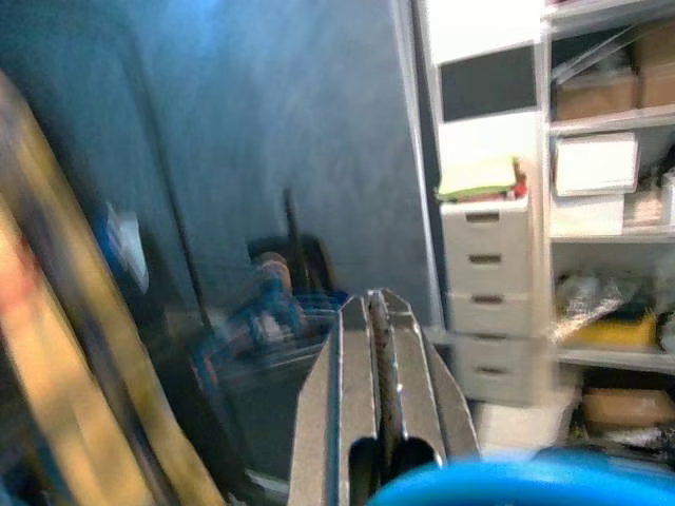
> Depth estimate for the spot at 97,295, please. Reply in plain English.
Its depth is about 50.0 cm.
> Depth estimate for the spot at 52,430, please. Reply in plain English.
Its depth is about 43.8 cm.
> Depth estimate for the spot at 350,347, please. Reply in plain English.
Its depth is about 8.1 cm.
